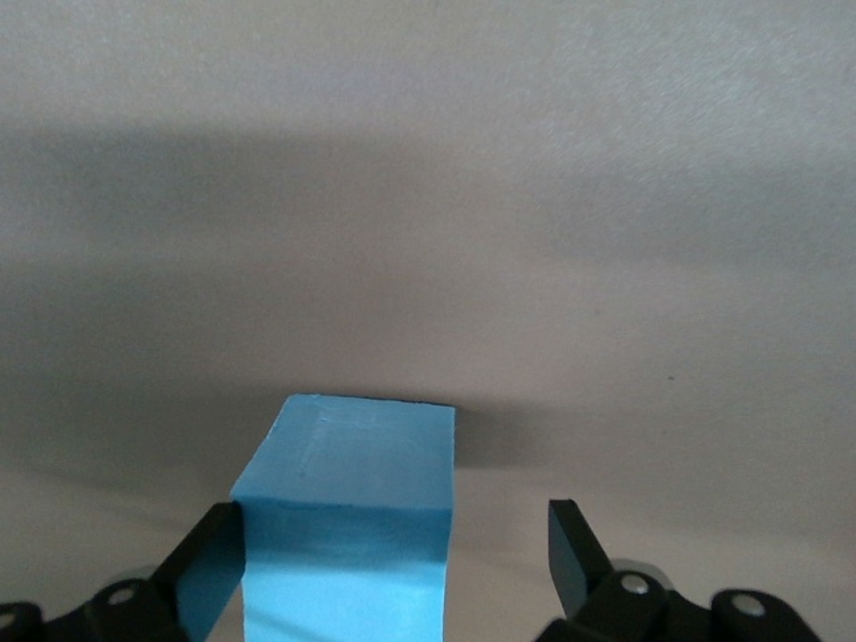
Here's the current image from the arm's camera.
Could you tell me the side and height adjustment to line the gripper up with the blue block at [352, 510], in centimeters?
Adjust 1.1 cm left and 1.1 cm up.
How far from the camera would you say the blue block at [352, 510] is, in centimeters?
I'd estimate 14.1 cm.
